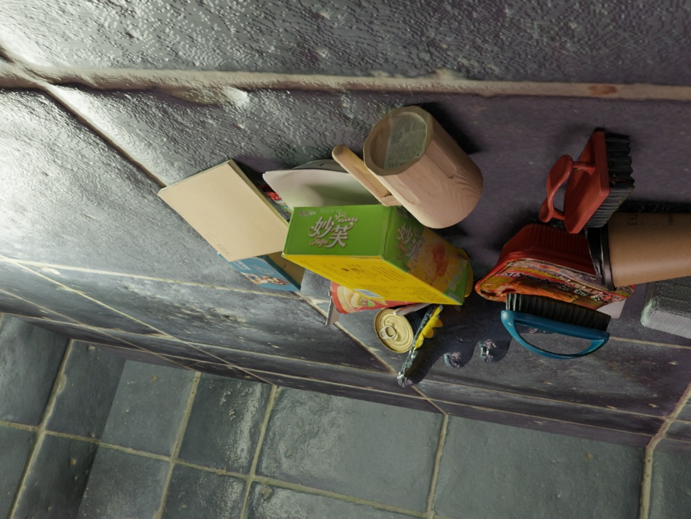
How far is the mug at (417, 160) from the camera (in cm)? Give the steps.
Endpoints: (373, 126), (468, 215)
Real size ≈ 13.1 cm
Size in the image = √((468 - 373)² + (215 - 126)²) = 130 px
Focal length ≈ 710 px
Distance from the camera = focal length · real size / size in the image = 710 · 13.1 / 130 = 71.5 cm
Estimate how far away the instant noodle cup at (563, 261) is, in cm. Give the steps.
Endpoints: (479, 281), (632, 292)
Real size ≈ 19.9 cm
Size in the image = √((632 - 479)² + (292 - 281)²) = 153 px
Distance from the camera = focal length · real size / size in the image = 710 · 19.9 / 153 = 92.3 cm
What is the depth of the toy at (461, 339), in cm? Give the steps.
Endpoints: (399, 372), (512, 339)
Real size ≈ 18.2 cm
Size in the image = √((512 - 399)² + (372 - 339)²) = 118 px
Distance from the camera = focal length · real size / size in the image = 710 · 18.2 / 118 = 109.5 cm
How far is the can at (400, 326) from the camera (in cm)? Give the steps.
Endpoints: (378, 338), (433, 305)
Real size ≈ 10.3 cm
Size in the image = √((433 - 378)² + (338 - 305)²) = 64 px
Distance from the camera = focal length · real size / size in the image = 710 · 10.3 / 64 = 114.3 cm
